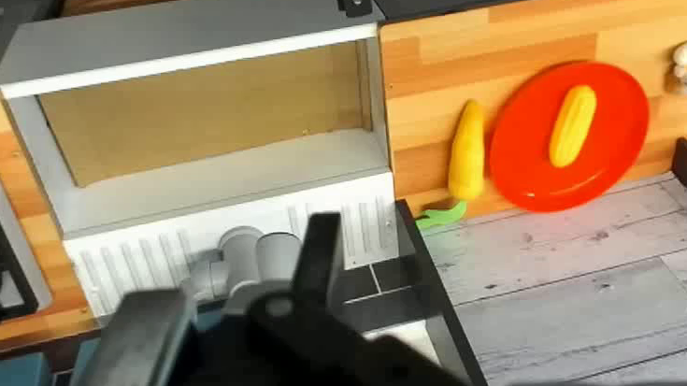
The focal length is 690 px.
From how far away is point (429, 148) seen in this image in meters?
0.749

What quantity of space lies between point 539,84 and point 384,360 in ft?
2.212

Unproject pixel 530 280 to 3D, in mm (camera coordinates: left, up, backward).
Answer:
(-209, -98, -754)

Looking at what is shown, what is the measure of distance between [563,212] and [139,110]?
0.508m

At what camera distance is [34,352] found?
0.783m

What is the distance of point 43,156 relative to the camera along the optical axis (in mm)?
731

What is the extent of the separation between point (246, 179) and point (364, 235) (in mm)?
148

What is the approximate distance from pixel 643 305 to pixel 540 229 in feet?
0.495

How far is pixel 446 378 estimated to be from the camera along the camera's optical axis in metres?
0.087

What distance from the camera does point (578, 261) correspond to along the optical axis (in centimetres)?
77.0

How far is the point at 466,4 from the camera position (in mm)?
674

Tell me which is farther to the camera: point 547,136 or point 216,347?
point 547,136

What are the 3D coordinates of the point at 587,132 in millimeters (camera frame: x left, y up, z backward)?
(-279, 69, -760)

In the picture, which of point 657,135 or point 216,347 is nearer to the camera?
point 216,347

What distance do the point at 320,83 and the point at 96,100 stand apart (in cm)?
23.2

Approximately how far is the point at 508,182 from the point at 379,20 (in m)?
0.252

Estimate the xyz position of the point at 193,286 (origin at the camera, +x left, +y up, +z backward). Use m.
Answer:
(0.159, -0.100, -0.768)

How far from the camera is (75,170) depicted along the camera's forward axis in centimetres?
78.4

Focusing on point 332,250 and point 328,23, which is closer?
point 332,250

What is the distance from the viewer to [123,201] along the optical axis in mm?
770

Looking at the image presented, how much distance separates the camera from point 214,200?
0.759 meters
